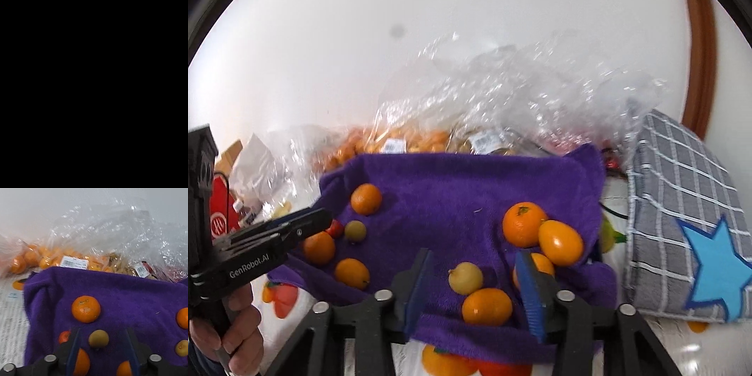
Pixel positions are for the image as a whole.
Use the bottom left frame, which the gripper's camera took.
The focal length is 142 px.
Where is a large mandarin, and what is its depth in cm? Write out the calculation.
Pixel: (85, 309)
Edges: (71, 309), (100, 309)
Span in the image = 100 − 71 = 29 px
Actual span ≈ 4.2 cm
Distance from the camera = focal length × actual span / span in the image = 142 × 4.2 / 29 = 20.6 cm
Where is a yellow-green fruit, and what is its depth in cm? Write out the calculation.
Pixel: (98, 338)
Edges: (88, 340), (108, 337)
Span in the image = √((108 − 88)² + (340 − 337)²) = 20 px
Actual span ≈ 2.7 cm
Distance from the camera = focal length × actual span / span in the image = 142 × 2.7 / 20 = 19.2 cm
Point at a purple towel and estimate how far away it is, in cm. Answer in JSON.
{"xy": [128, 301], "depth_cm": 27.3}
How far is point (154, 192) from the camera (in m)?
0.32
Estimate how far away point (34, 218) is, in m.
0.30
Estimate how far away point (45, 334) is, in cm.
15.8
